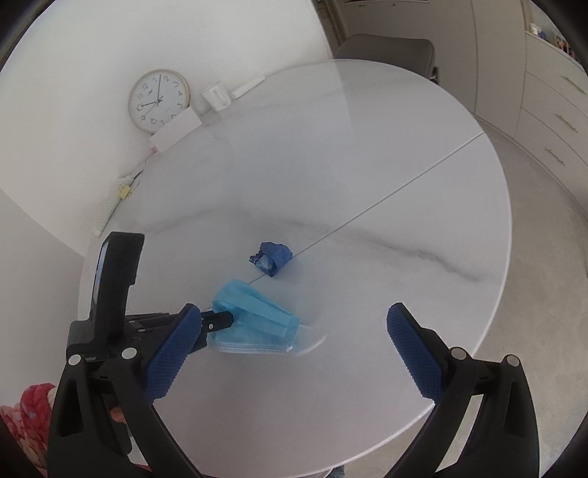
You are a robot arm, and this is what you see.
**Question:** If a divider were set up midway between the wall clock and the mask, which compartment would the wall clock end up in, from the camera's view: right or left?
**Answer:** Left.

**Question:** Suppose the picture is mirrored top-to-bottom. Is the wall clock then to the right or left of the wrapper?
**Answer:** Left.

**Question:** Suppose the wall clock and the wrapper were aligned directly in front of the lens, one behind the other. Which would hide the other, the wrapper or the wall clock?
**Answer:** The wrapper.

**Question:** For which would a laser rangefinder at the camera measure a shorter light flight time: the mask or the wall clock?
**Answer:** The mask.

